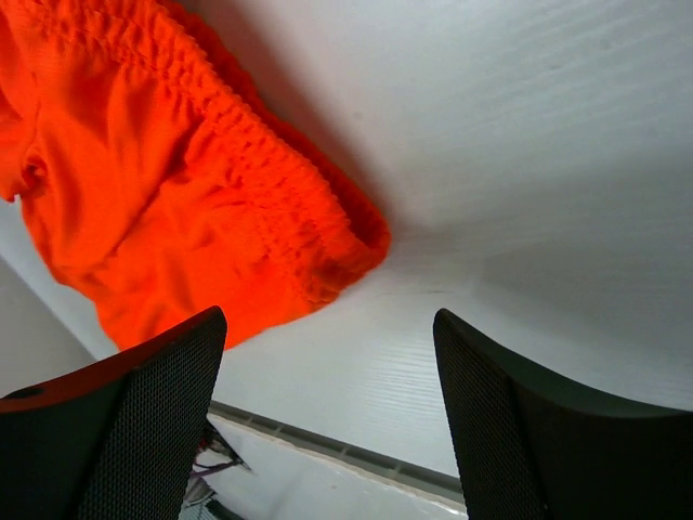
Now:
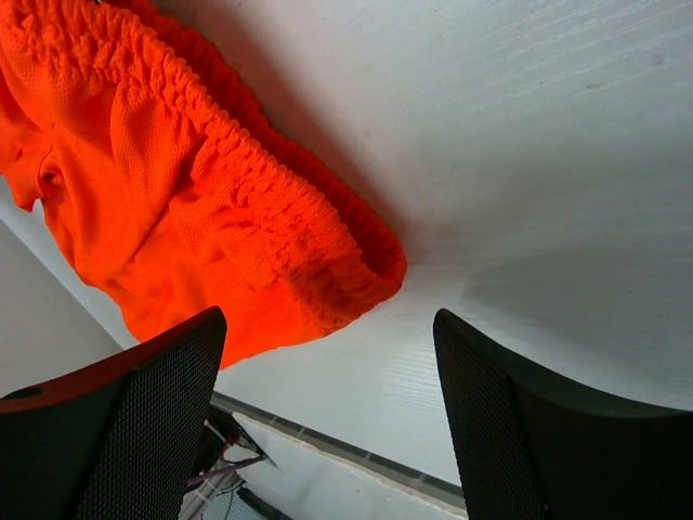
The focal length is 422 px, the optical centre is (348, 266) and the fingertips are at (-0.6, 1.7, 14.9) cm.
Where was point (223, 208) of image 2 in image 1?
[216, 188]
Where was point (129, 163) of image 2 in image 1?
[124, 146]
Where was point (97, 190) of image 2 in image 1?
[84, 177]
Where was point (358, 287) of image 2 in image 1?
[346, 255]
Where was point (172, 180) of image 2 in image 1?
[166, 162]
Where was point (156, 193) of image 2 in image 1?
[148, 176]
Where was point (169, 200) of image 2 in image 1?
[160, 184]
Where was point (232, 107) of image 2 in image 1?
[233, 86]
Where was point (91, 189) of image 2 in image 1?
[77, 177]
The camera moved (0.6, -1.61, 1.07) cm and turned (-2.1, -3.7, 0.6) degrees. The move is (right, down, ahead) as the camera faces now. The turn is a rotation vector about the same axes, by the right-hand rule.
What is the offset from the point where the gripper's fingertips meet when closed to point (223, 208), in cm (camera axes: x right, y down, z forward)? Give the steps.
In image 1: (216, 188)
Lens distortion: small
Without the rotation = (216, 188) rotated by (2.1, 3.7, -0.6) degrees = (244, 175)
Shift in y = 175 − 208 = -33 px
Pixels from centre = 175 − 266 = -91 px
Depth = (focal length × move down − pixels from centre × move ahead) ÷ shift = (422 × (-1.61) − (-91) × 1.07) ÷ (-33) = (-679.42 − (-97.37)) ÷ (-33) = -582.05 ÷ (-33) = 17.6 cm
Right of the camera = (x − centre x) × depth ÷ focal length = (223 − 348) × 17.6 ÷ 422 = -5.2 cm
Down from the camera = (y − centre y) × depth ÷ focal length = (208 − 266) × 17.6 ÷ 422 = -2.4 cm
From the fingertips = (right, down, depth) − fingertips = (-5.2, -2.4, 17.6) − (-0.6, 1.7, 14.9) = (-4.6, -4.1, 2.7) cm
Between the fingers? no
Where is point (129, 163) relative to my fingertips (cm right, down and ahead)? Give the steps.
In image 1: (124, 146)
Lens distortion: small
Without the rotation = (124, 146) rotated by (2.1, 3.7, -0.6) degrees = (154, 135)
Shift in y = 135 − 163 = -28 px
Pixels from centre = 135 − 266 = -131 px
Depth = (focal length × move down − pixels from centre × move ahead) ÷ shift = (422 × (-1.61) − (-131) × 1.07) ÷ (-28) = (-679.42 − (-140.17)) ÷ (-28) = -539.25 ÷ (-28) = 19.3 cm
Right of the camera ≈ -10.2 cm
Down from the camera ≈ -4.8 cm
From the fingertips = (right, down, depth) − fingertips = (-10.2, -4.8, 19.3) − (-0.6, 1.7, 14.9) = (-9.6, -6.5, 4.4) cm
Between the fingers? no
